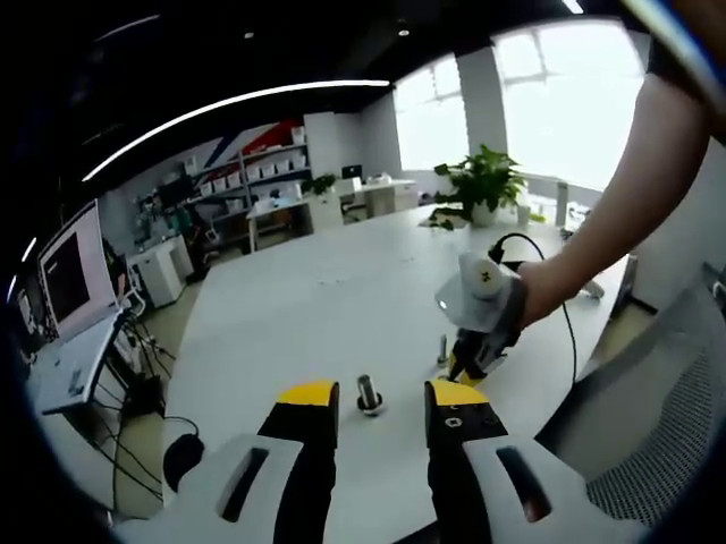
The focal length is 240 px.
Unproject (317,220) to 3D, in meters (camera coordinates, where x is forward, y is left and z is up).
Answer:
(3.081, 0.813, 0.745)

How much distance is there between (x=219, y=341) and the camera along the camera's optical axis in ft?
1.530

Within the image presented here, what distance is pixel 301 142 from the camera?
15.939 ft

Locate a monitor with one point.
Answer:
[68, 272]

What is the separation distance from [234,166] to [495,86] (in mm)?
5418

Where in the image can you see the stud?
(369,394)

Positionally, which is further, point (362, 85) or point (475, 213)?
point (362, 85)

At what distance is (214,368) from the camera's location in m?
0.385

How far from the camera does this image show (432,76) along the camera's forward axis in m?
2.816

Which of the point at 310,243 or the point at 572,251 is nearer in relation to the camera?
the point at 572,251

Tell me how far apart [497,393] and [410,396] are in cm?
12.8

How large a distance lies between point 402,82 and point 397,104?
0.511 m

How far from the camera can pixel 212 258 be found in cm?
386.0

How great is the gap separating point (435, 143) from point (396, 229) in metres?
3.195

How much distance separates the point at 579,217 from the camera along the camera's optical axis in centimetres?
103.6

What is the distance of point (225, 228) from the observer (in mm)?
4600

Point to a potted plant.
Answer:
(482,181)

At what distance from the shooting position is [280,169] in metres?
4.886

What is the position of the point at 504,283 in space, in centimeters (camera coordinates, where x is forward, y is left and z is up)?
(20.0, -11.6, -0.7)

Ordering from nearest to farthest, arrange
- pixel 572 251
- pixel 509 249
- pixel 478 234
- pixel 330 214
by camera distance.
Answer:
pixel 572 251
pixel 509 249
pixel 478 234
pixel 330 214
